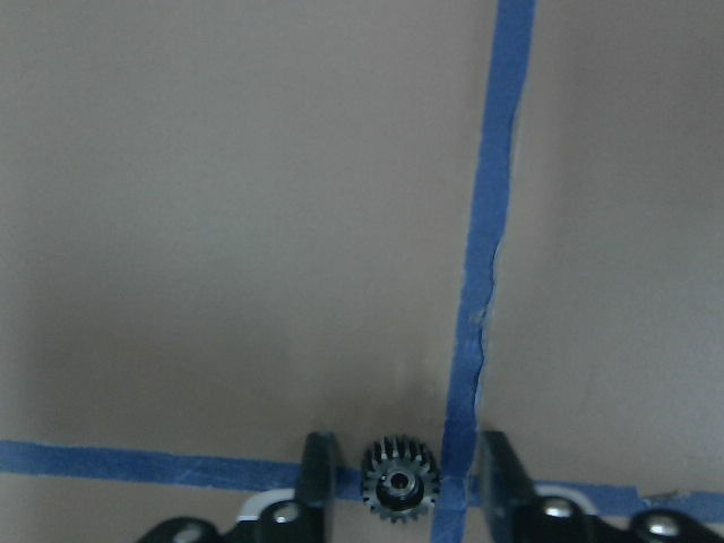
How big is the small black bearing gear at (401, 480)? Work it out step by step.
Real size ≈ 2.2 cm
Opposite edges: (401, 437), (401, 519)
Apparent size = 519 − 437 = 82 px
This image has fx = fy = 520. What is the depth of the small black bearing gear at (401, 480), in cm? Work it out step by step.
Distance = focal length × real size ÷ apparent size = 520 × 2.2 ÷ 82 = 14.0 cm
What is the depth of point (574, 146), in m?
0.140
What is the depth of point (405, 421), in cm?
15.1
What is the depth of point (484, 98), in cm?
13.8
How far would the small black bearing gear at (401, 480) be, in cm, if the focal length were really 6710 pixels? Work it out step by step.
Distance = focal length × real size ÷ apparent size = 6710 × 2.2 ÷ 82 = 180.0 cm
